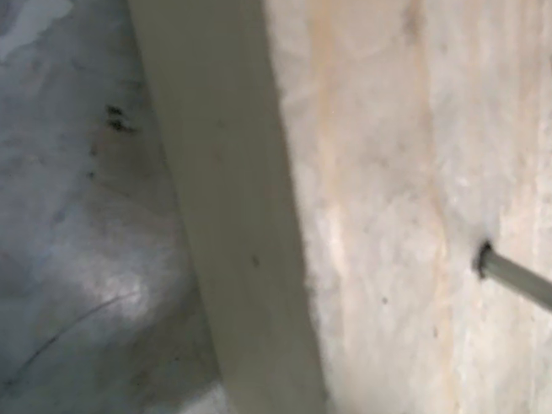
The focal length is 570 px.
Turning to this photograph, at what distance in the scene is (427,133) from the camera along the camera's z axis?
0.217 feet

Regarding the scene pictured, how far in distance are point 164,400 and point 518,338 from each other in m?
0.063

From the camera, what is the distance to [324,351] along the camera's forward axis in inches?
2.69

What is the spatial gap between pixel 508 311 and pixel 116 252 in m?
0.063

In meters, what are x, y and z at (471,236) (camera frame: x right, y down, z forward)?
(0.028, 0.004, 0.077)

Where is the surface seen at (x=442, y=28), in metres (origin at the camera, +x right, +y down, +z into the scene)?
(0.019, -0.019, 0.062)

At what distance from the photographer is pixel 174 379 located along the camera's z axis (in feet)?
0.352

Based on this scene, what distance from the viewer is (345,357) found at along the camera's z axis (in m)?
0.070

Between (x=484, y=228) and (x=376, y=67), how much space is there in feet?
0.105

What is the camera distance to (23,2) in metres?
0.077

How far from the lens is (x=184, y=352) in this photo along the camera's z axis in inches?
4.18

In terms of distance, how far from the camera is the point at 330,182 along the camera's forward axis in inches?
2.39

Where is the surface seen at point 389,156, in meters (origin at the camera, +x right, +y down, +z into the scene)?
(0.013, -0.005, 0.064)

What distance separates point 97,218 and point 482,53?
2.37 inches

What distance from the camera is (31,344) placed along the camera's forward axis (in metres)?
0.091

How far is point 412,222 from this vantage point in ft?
0.228
